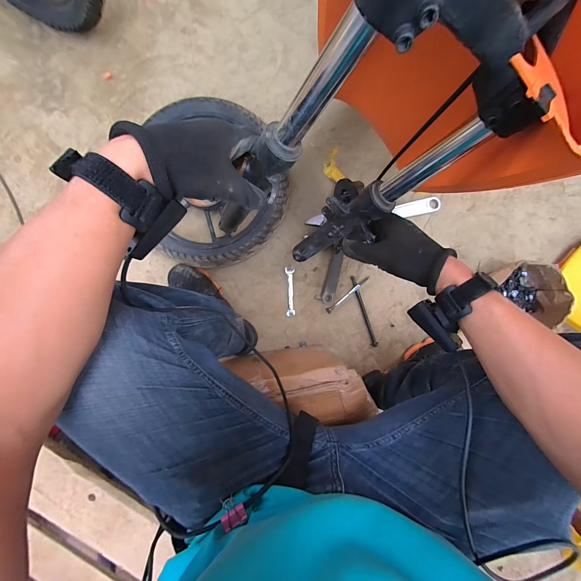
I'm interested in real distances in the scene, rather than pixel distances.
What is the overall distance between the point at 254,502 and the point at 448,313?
0.30 meters

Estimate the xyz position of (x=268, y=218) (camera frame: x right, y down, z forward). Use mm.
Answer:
(-50, -166, 619)

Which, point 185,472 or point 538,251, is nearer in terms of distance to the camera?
point 185,472

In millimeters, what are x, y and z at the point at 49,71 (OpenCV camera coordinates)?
(-606, -552, 678)

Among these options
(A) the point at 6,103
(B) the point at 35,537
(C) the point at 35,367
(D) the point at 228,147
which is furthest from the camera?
(A) the point at 6,103

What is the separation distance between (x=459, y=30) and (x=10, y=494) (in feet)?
1.31

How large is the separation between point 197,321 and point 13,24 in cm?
92.1

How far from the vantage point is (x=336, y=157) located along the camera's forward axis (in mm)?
684

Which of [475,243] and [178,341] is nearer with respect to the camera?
[178,341]

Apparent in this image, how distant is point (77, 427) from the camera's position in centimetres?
23.0

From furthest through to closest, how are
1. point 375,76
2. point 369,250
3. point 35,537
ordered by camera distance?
point 35,537 → point 375,76 → point 369,250

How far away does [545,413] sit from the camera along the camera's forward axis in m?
0.23

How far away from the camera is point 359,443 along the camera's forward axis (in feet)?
1.24

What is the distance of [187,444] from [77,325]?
0.17 metres

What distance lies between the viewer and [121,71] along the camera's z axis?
0.68 metres

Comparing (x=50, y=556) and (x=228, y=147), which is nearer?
(x=228, y=147)

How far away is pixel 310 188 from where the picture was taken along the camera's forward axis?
0.70 meters

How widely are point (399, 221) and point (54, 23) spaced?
3.134 ft

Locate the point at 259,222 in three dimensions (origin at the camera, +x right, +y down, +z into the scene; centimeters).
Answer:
(-7.2, -15.6, 62.4)

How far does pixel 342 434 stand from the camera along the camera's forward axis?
0.40m

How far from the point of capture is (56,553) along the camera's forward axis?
58.3 cm

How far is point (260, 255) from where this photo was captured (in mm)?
694

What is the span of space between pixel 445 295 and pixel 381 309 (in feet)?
1.33
